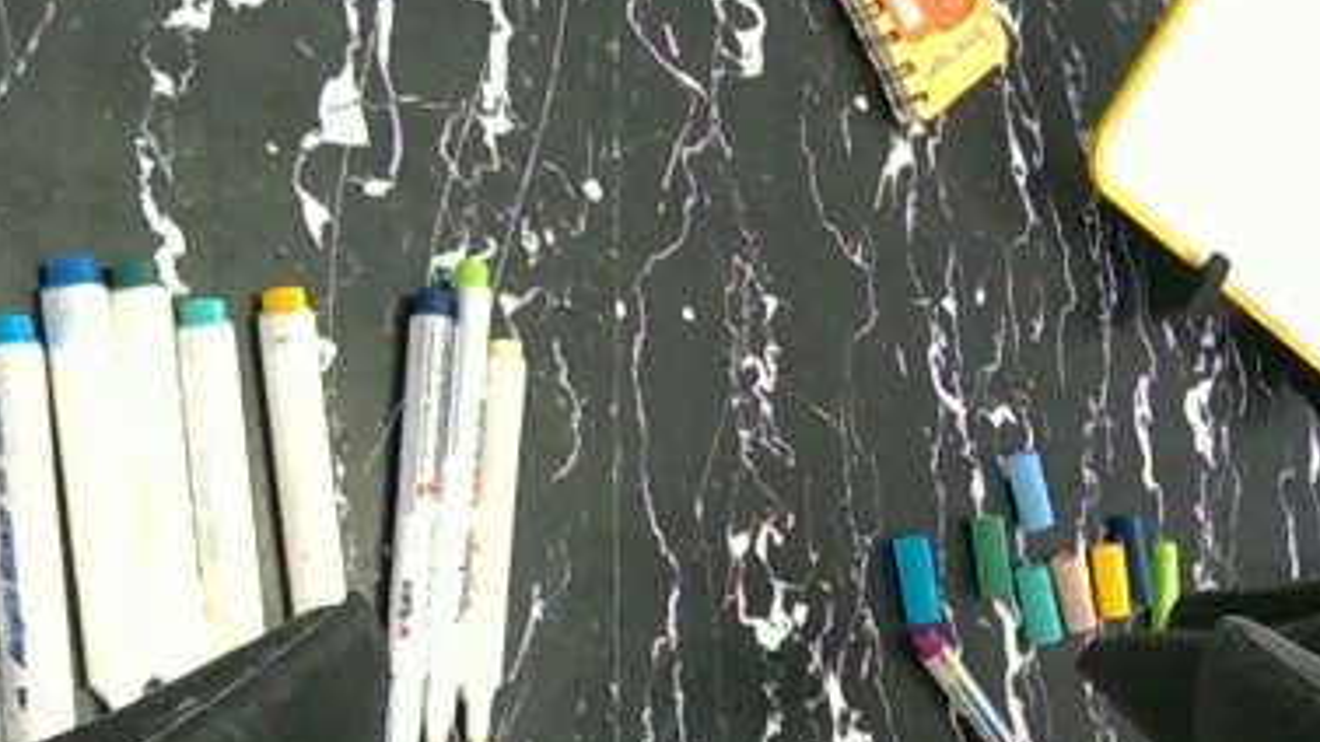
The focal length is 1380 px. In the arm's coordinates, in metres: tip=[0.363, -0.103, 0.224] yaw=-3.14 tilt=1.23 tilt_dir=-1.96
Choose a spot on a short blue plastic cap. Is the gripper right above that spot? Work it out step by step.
Short blue plastic cap: pixel (1, 330)
Spot straight below the gripper: (87, 673)
Error right in the image ~ -0.024 m
Error up in the image ~ 0.069 m
Image right, in the arm's axes = (cos(yaw), sin(yaw)) = (cos(-3.14), sin(-3.14)) = (-1.000, -0.002)
Image up, in the arm's axes = (-sin(yaw), cos(yaw)) = (0.002, -1.000)
Move = error right * image right + error up * image up = -0.024 * (-1.000, -0.002) + 0.069 * (0.002, -1.000) = (0.024, -0.069) m
New position = tip + move = (0.363, -0.103) + (0.024, -0.069) = (0.387, -0.172) m
Distance to move = sqrt(0.024**2 + (-0.069)**2) = 0.073 m
Lined up (within 0.02 m)? 0.073 >= 0.02, so no
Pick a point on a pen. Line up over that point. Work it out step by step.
Pen: pixel (936, 649)
Spot straight below the gripper: (87, 673)
Error right in the image ~ 0.281 m
Error up in the image ~ 0.017 m
Image right, in the arm's axes = (cos(yaw), sin(yaw)) = (cos(-3.14), sin(-3.14)) = (-1.000, -0.002)
Image up, in the arm's axes = (-sin(yaw), cos(yaw)) = (0.002, -1.000)
Move = error right * image right + error up * image up = 0.281 * (-1.000, -0.002) + 0.017 * (0.002, -1.000) = (-0.281, -0.018) m
New position = tip + move = (0.363, -0.103) + (-0.281, -0.018) = (0.082, -0.121) m
Distance to move = sqrt((-0.281)**2 + (-0.018)**2) = 0.282 m
Lined up already (within 0.02 m)? 0.282 >= 0.02, so no
